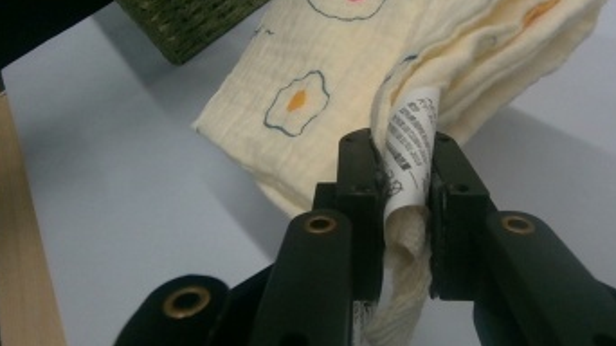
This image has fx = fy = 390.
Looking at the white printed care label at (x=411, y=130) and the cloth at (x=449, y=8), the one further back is the cloth.
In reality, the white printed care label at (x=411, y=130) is 0.010 m wide.
